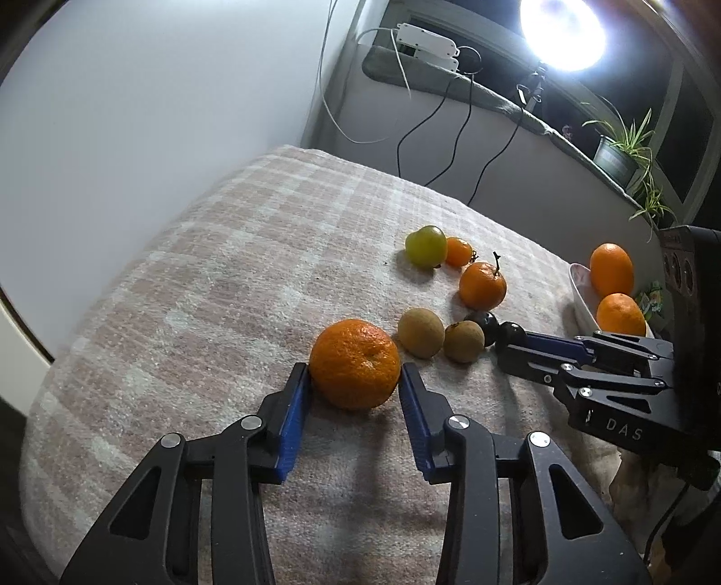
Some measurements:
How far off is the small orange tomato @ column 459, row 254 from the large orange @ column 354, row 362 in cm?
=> 16.1 centimetres
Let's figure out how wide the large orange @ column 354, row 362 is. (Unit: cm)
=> 3.7 centimetres
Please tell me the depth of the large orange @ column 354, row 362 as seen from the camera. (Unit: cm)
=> 10.3 centimetres
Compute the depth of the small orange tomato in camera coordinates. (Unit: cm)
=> 22.3 centimetres
